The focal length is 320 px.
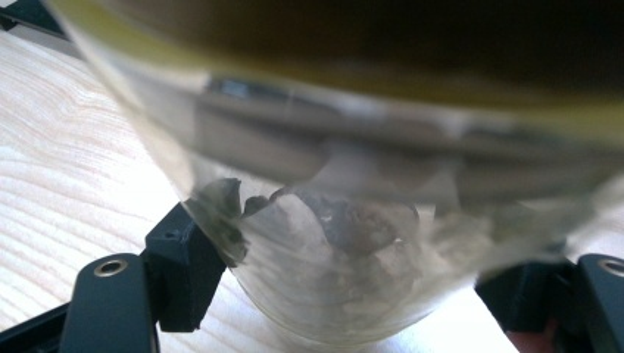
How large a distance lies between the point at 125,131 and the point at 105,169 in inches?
1.21

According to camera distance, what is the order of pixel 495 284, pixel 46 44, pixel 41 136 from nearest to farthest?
1. pixel 495 284
2. pixel 41 136
3. pixel 46 44

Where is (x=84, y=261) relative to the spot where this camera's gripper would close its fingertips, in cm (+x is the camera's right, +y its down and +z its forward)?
(-12.7, 3.8, 5.3)

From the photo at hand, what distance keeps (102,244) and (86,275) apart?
0.130 m

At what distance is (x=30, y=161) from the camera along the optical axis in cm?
19.9

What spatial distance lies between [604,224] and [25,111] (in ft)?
1.215

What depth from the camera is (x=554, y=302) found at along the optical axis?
6.9 centimetres

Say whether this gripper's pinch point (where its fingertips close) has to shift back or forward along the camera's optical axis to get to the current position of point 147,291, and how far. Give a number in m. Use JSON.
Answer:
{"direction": "back", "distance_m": 0.053}

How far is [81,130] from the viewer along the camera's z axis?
0.213 meters

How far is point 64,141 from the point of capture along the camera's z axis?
8.15 inches

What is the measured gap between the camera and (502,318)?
7.5 centimetres

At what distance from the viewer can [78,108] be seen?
0.734ft

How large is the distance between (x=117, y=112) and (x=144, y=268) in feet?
0.648

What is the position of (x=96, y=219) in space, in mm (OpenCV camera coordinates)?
(-120, 25, 178)

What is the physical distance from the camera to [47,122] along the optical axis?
0.216 m

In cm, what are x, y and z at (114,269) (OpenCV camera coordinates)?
(-3.9, 1.9, 6.3)

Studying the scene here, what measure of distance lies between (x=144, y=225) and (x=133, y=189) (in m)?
0.027

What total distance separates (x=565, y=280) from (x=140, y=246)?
0.178 metres

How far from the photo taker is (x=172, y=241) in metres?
0.068

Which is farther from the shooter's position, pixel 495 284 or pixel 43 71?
pixel 43 71

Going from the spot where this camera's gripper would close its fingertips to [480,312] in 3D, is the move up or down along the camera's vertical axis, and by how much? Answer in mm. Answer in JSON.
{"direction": "down", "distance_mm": 59}

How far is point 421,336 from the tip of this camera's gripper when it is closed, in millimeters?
85

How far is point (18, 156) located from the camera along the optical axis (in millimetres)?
200

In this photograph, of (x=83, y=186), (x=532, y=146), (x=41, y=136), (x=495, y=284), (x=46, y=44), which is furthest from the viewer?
(x=46, y=44)

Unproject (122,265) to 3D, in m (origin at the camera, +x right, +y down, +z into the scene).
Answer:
(-0.038, 0.018, 0.064)

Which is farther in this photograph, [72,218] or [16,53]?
[16,53]

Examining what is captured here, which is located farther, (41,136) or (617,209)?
(41,136)
